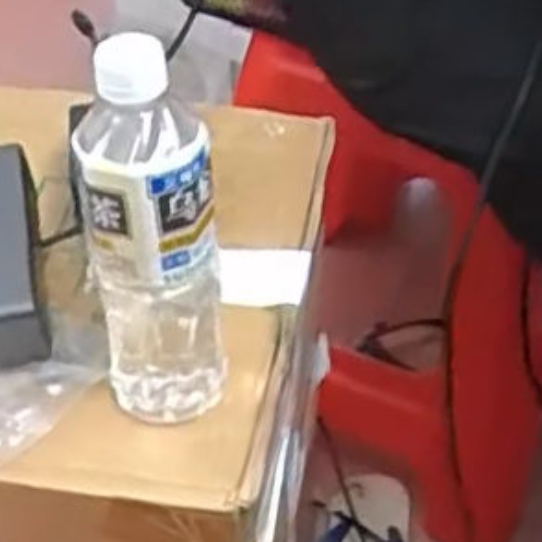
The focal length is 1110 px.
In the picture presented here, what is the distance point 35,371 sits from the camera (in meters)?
0.615

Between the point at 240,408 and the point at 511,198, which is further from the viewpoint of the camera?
the point at 511,198

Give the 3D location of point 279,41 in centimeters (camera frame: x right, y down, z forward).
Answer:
(0.6, -17.5, 86.4)

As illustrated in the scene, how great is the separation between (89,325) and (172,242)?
15.4cm

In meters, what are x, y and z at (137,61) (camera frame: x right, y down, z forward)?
(-0.057, -0.089, 0.476)

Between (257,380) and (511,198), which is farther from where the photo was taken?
(511,198)

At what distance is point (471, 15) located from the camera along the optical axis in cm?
81.2

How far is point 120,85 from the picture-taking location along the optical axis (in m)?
0.473

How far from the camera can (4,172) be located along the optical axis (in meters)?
0.653

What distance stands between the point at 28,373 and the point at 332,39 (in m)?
0.366

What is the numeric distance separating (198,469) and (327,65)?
1.239 ft

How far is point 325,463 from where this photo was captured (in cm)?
110.0

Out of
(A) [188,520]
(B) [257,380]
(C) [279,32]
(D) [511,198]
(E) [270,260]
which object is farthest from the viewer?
(C) [279,32]

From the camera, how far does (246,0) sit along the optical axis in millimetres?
865

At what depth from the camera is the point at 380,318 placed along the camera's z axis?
4.158 feet

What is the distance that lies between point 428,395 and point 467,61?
1.006 feet

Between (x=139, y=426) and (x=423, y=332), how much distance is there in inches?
27.56

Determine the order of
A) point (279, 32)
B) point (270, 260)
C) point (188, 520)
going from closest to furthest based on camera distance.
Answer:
point (188, 520) → point (270, 260) → point (279, 32)

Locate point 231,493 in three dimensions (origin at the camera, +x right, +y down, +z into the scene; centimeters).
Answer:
(-2.0, 11.4, 56.1)

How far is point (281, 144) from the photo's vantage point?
0.762 meters

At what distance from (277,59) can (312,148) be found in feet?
0.497

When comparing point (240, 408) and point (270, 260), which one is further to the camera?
point (270, 260)

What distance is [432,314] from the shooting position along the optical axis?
1244 mm
